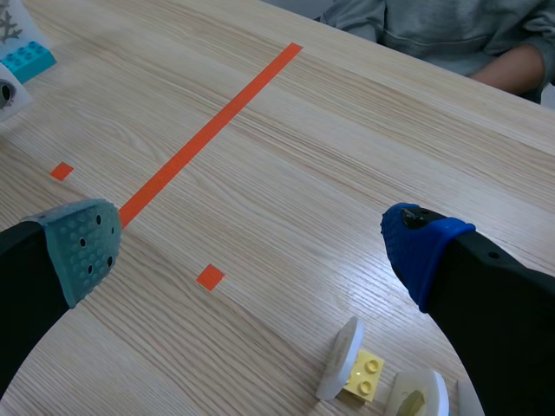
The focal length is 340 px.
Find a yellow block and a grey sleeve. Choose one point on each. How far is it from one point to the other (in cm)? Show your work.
Yellow block: pixel (362, 380), depth ≈ 25.1 cm
Grey sleeve: pixel (361, 17), depth ≈ 63.9 cm
Gap across the image ≈ 49.8 cm
Depth gap = 63.9 - 25.1 = 38.8 cm
Total distance = sqrt(gap across the image^2 + depth gap^2) = sqrt(49.8^2 + 38.8^2) = 63.1 cm
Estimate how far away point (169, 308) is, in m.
0.301
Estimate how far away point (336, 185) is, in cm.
36.1
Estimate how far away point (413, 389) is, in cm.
23.1
